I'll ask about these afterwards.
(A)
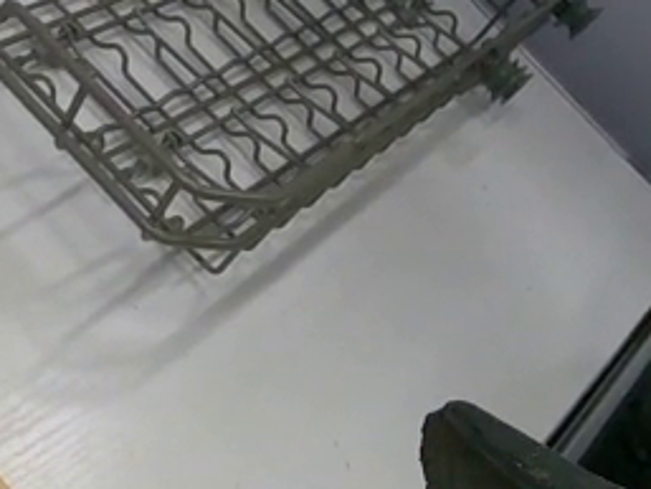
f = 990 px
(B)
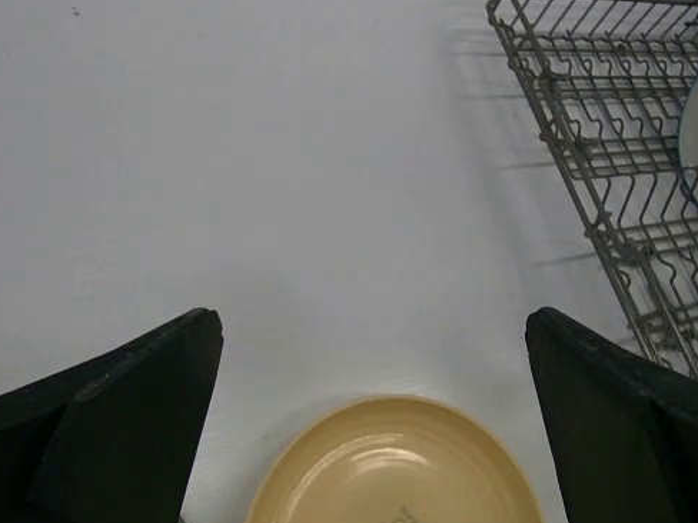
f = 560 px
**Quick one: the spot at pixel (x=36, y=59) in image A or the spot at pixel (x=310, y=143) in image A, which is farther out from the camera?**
The spot at pixel (x=310, y=143) in image A.

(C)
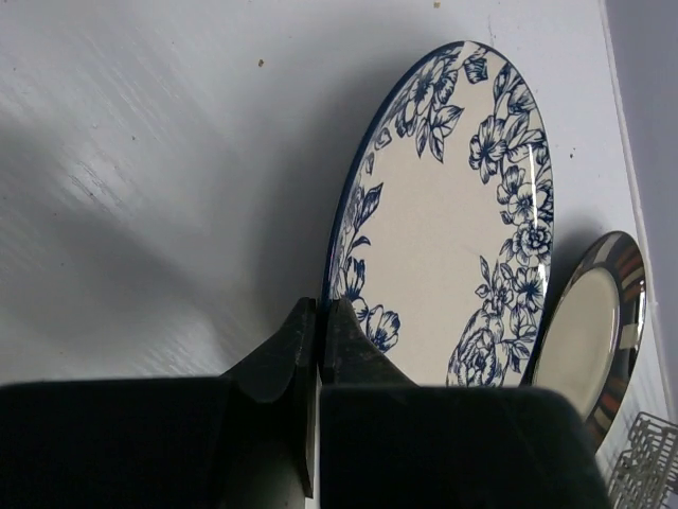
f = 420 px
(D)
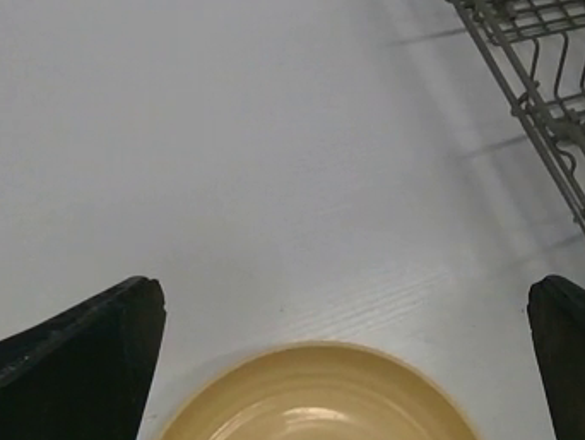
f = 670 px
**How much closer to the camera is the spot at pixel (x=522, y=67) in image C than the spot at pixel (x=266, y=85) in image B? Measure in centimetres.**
24.2 cm.

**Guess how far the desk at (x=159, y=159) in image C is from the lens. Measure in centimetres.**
13.7 cm.

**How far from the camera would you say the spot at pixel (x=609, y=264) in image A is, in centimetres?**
69.9 cm.

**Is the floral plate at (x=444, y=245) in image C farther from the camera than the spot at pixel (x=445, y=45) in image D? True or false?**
False.

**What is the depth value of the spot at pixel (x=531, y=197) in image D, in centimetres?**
46.5 cm.

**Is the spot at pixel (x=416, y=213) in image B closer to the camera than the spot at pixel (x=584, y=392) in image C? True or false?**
False.

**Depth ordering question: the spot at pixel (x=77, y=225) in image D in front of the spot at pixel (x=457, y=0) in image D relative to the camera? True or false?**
True.

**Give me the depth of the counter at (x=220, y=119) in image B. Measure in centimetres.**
47.2 cm.

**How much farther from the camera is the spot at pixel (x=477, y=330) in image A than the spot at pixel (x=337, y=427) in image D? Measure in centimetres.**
21.6 cm.

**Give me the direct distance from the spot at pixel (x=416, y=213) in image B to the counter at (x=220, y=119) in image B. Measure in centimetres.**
18.1 cm.

